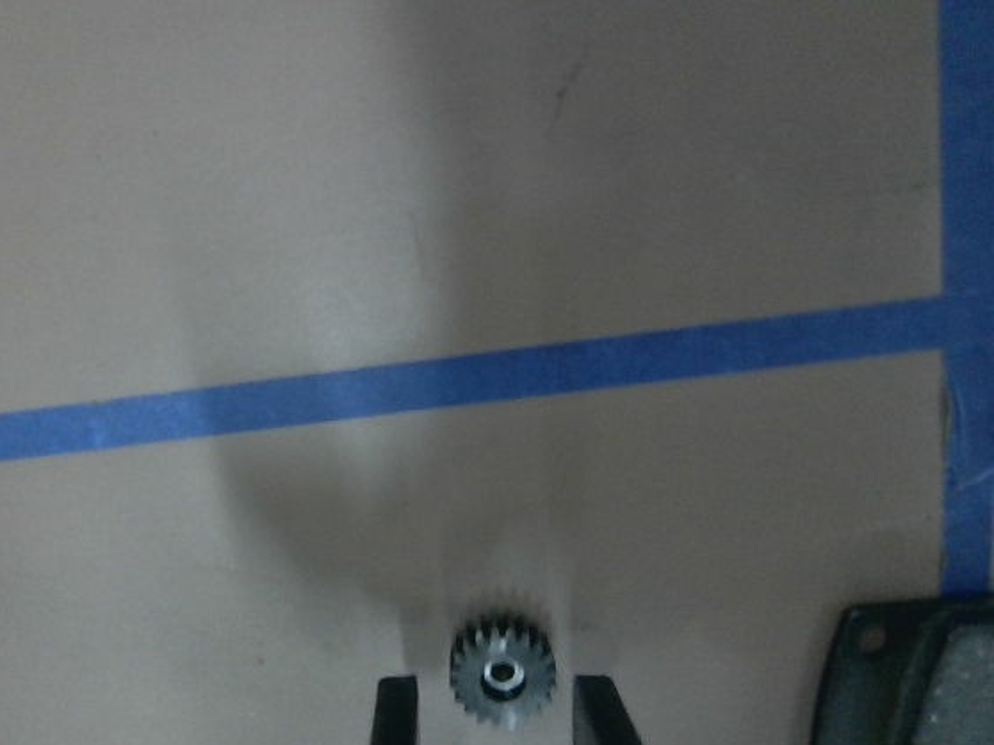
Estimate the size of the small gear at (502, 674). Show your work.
Actual span ≈ 2.4 cm
Opposite edges: (502, 615), (502, 726)
Apparent span = 726 - 615 = 111 px
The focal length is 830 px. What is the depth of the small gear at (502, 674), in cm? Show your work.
Distance from the camera = focal length · actual span / apparent span = 830 · 2.4 / 111 = 17.9 cm
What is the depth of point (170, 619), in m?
0.188
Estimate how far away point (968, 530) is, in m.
0.175
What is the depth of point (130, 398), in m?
0.172
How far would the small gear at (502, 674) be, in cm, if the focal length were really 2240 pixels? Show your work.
Distance from the camera = focal length · actual span / apparent span = 2240 · 2.4 / 111 = 48.4 cm
